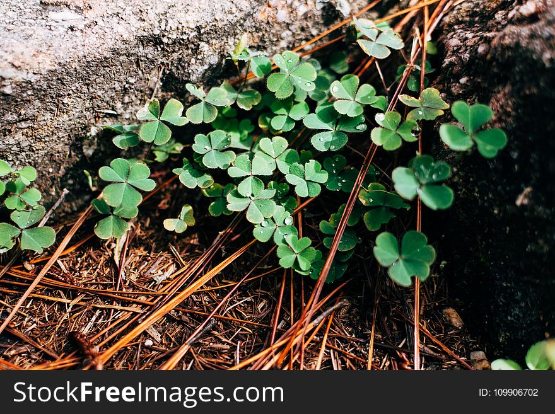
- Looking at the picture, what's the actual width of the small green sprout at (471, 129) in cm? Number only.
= 2.2
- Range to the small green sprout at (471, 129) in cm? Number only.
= 16.0
